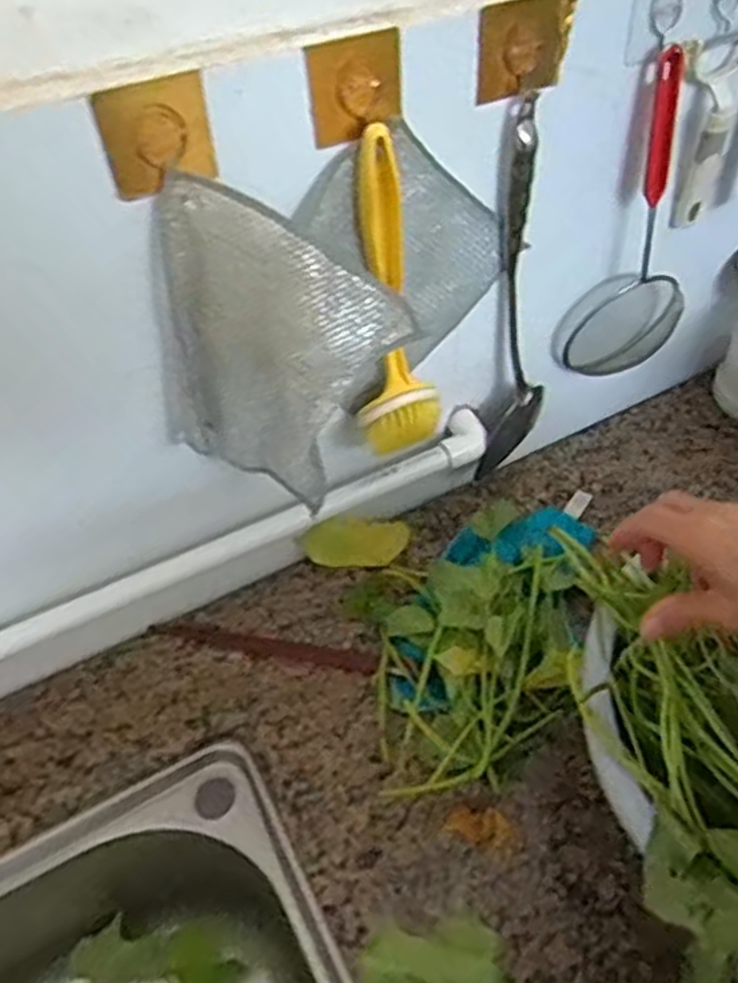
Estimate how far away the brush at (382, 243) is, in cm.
58.6
